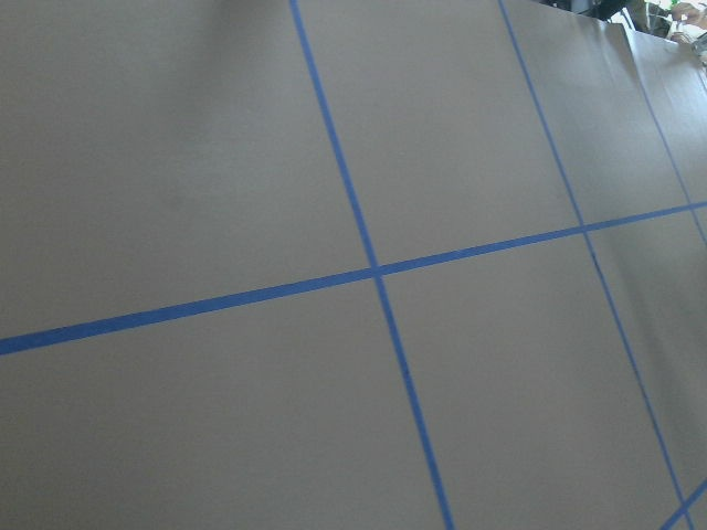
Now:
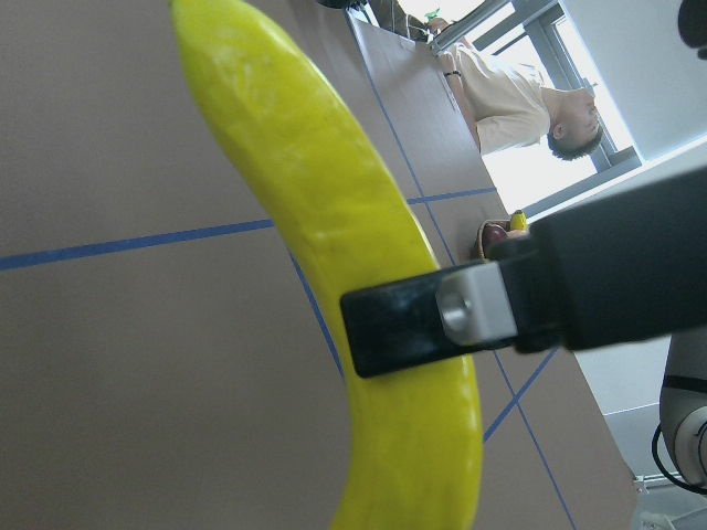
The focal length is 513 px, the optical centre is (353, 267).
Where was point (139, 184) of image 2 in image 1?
[499, 197]
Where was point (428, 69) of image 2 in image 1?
[689, 68]
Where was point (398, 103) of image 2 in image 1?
[665, 108]
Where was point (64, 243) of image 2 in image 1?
[465, 243]
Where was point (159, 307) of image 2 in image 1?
[517, 294]
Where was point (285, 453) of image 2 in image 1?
[598, 419]
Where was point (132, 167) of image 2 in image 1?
[494, 184]
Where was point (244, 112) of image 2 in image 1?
out of view
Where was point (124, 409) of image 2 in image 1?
[505, 367]
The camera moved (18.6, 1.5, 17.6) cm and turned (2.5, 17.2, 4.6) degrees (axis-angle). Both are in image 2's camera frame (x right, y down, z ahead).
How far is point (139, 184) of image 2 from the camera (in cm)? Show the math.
Same point in image 1: (499, 197)
Lens distortion: small
With the camera's turn undone = (499, 197) rotated by (-2.5, -17.2, -4.6) degrees = (336, 217)
Parallax in x = 336 - 139 = 197 px
Pixels from centre = 336 - 353 = -17 px
Depth = (focal length × move right - pixels from centre × move ahead) / parallax = (513 × 18.6 - (-17) × 17.6) / 197 = (9541.8 - (-299.2)) / 197 = 9841 / 197 = 50.0 cm
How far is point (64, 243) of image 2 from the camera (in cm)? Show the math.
Same point in image 1: (465, 243)
Lens distortion: small
With the camera's turn undone = (465, 243) rotated by (-2.5, -17.2, -4.6) degrees = (308, 263)
Parallax in x = 308 - 64 = 244 px
Pixels from centre = 308 - 353 = -45 px
Depth = (focal length × move right - pixels from centre × move ahead) / parallax = (513 × 18.6 - (-45) × 17.6) / 244 = (9541.8 - (-792)) / 244 = 10333.8 / 244 = 42.4 cm
